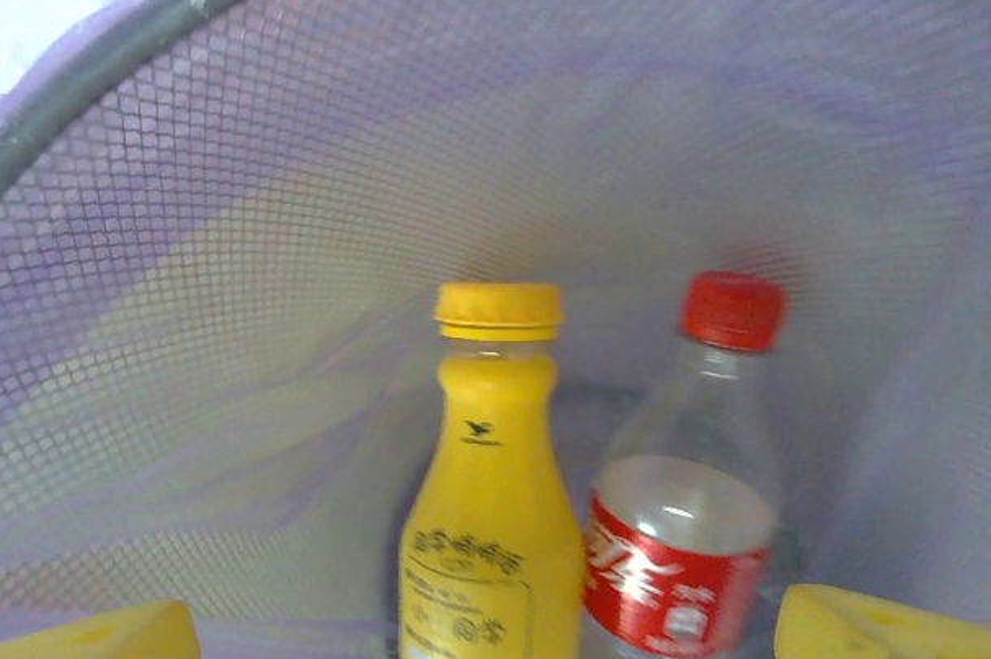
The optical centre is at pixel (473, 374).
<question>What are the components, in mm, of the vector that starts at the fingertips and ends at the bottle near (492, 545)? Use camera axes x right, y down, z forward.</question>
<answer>(4, 19, 114)</answer>
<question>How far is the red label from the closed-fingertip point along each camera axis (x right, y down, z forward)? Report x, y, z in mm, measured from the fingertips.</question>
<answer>(64, 37, 111)</answer>
